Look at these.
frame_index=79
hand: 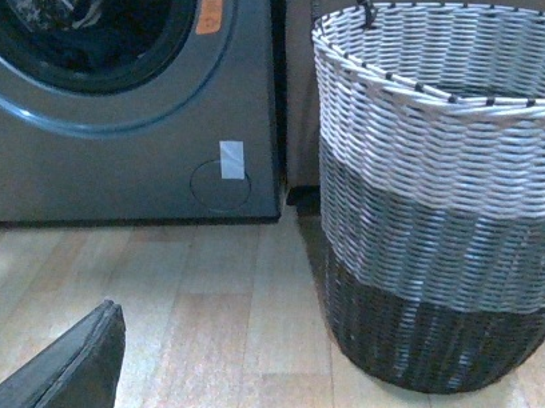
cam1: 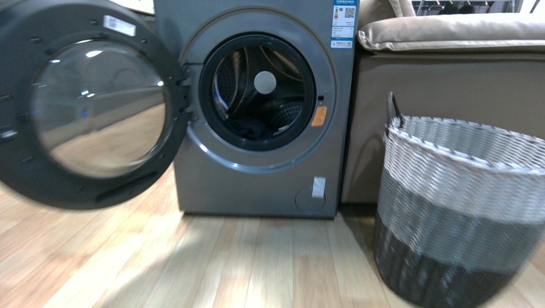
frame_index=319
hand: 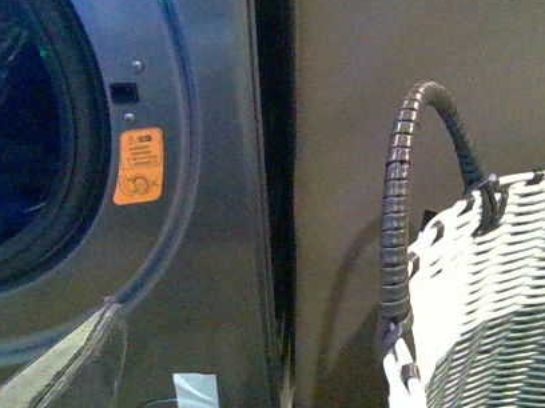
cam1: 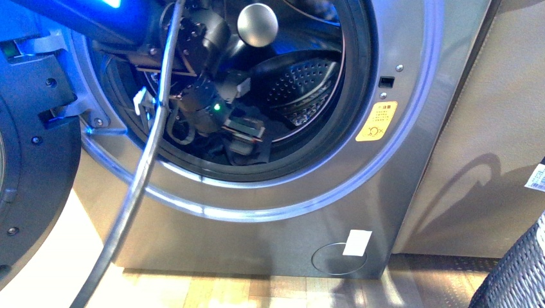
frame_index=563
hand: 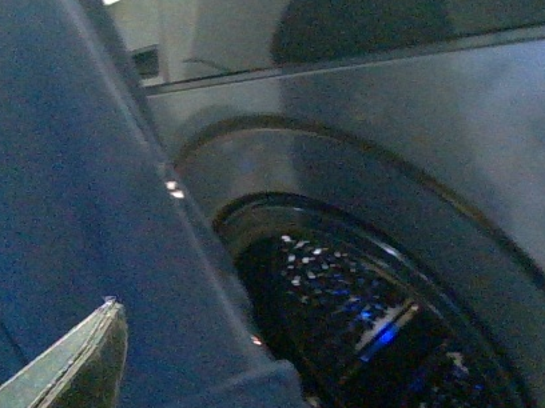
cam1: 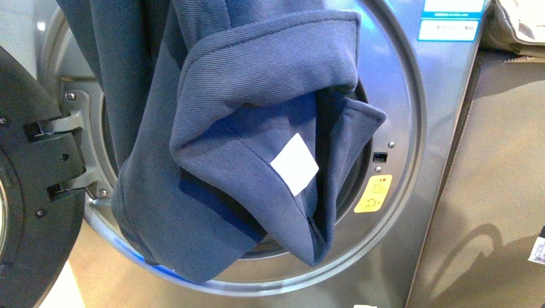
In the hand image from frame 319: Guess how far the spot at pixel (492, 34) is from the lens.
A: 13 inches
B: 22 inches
A
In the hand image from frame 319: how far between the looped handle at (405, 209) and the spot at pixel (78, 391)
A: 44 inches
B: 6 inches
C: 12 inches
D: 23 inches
B
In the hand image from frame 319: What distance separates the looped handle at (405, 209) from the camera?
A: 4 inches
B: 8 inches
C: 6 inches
B
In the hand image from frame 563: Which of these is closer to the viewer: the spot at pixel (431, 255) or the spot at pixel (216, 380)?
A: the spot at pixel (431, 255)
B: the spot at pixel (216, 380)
B
